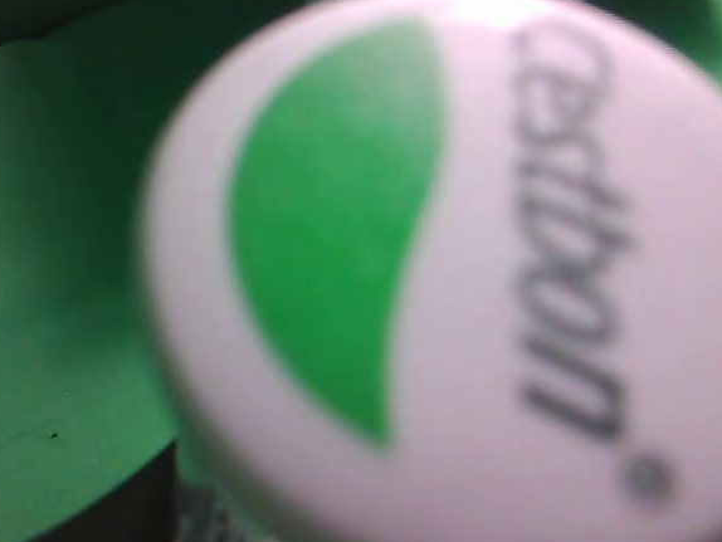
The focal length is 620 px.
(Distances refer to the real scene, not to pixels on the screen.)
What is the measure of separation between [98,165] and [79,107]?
0.238ft

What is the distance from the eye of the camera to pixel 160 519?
77mm

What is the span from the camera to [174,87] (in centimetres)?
54.3

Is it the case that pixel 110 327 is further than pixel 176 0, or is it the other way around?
pixel 176 0

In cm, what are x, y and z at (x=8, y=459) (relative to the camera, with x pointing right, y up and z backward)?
(-21.6, -11.5, -38.8)

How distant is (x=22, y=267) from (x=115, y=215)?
74 millimetres

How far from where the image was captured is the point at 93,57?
569 mm

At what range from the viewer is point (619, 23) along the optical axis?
542 mm

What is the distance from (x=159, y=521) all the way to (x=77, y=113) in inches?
21.04

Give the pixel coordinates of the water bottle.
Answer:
(464, 282)

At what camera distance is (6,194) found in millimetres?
493

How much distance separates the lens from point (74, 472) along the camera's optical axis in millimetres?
382

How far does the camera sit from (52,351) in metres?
0.423

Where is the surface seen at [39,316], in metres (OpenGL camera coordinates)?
(-0.224, -0.031, -0.437)

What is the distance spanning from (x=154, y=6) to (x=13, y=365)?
0.369 m

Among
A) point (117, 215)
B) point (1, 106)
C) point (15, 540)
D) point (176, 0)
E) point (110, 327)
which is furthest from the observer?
point (176, 0)

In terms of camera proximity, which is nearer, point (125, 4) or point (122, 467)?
point (122, 467)

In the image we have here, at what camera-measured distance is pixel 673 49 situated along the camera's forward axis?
20.46 inches
